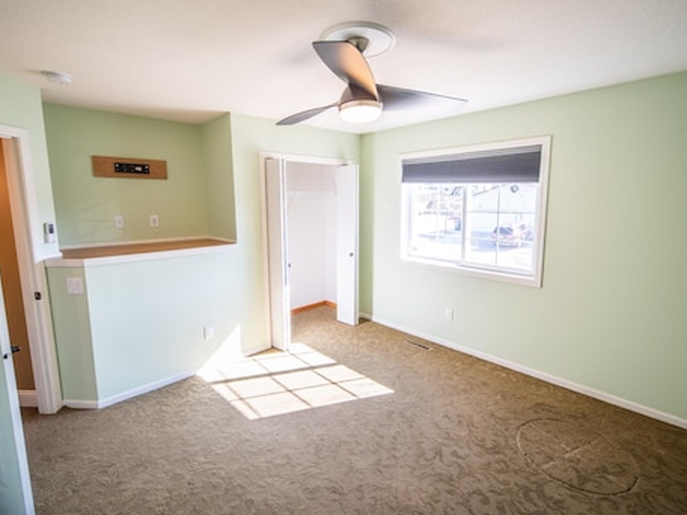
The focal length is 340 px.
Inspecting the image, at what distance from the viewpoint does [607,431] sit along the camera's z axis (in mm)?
2377

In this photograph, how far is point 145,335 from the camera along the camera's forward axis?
116 inches

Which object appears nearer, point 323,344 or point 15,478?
point 15,478

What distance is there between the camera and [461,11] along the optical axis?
4.66 ft

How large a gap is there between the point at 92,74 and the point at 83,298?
5.20 feet

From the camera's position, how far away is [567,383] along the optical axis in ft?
9.52

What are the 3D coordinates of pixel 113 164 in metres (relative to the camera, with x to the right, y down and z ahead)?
(-2.14, -0.88, 3.21)

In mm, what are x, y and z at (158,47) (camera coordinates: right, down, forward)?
(-982, -1129, 1798)

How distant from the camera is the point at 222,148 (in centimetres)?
339

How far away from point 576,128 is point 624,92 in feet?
1.15

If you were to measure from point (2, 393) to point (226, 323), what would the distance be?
1.87 metres

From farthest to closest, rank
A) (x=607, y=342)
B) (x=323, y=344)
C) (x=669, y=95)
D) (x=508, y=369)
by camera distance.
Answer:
(x=323, y=344)
(x=508, y=369)
(x=607, y=342)
(x=669, y=95)

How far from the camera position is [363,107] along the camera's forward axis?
172 cm

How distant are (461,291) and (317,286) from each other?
2396 millimetres

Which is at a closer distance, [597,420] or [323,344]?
[597,420]

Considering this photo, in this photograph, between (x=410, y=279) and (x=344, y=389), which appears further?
(x=410, y=279)

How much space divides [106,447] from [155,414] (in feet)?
1.24

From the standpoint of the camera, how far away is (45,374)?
8.77 feet

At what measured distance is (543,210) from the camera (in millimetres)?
2836

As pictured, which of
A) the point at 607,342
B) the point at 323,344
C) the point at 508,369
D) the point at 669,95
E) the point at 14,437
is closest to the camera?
the point at 14,437

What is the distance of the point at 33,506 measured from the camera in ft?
6.04

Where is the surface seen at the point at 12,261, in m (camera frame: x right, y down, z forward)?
(-2.48, 0.02, 2.64)

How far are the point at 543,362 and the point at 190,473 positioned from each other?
9.35ft
